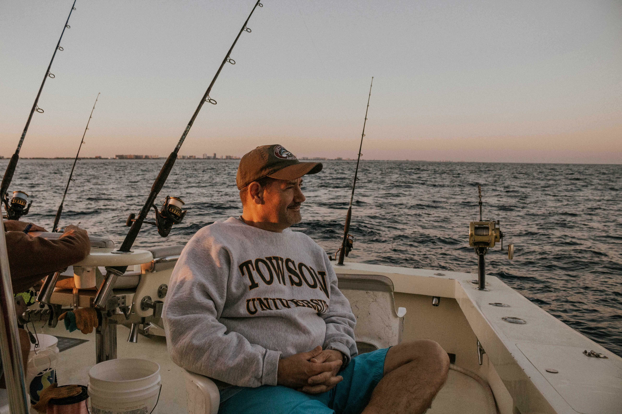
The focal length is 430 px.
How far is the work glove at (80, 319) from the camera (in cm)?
192.9
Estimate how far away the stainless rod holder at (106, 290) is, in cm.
187.1
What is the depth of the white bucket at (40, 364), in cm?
200.6
